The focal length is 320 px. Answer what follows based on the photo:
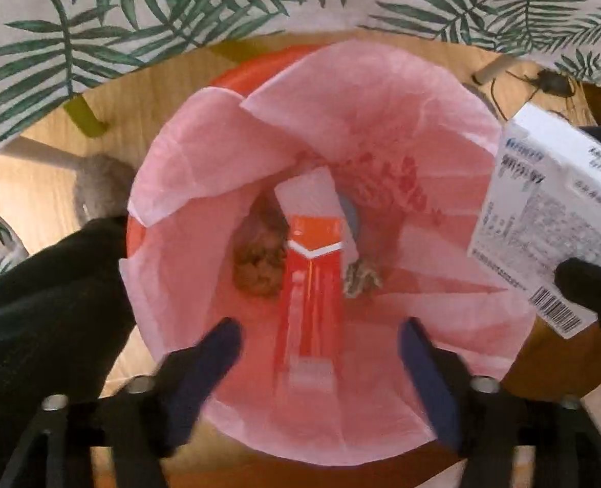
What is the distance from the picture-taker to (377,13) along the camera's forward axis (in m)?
0.131

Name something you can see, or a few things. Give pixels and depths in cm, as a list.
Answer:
- pink bag [386, 129]: 27.5 cm

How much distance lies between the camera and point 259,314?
370mm

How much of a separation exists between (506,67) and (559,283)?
0.554m

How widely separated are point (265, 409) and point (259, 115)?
0.708 ft

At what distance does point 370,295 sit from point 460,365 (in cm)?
33.6

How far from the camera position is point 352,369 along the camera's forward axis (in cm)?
31.8

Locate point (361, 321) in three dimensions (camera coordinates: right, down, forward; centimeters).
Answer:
(7.8, 9.9, 39.0)

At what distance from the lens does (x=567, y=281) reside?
0.078 m

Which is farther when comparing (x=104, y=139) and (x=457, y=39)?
(x=104, y=139)

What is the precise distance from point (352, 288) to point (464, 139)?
0.261m

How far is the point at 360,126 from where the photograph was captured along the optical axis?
27.9 centimetres

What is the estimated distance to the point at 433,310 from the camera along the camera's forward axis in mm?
296

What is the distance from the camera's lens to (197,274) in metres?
0.229

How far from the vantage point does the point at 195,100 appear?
0.179m

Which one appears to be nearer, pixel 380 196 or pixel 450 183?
pixel 450 183

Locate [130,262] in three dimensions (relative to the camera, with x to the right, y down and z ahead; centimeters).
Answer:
(-10.9, 1.2, 18.1)

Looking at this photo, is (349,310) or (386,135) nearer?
(386,135)
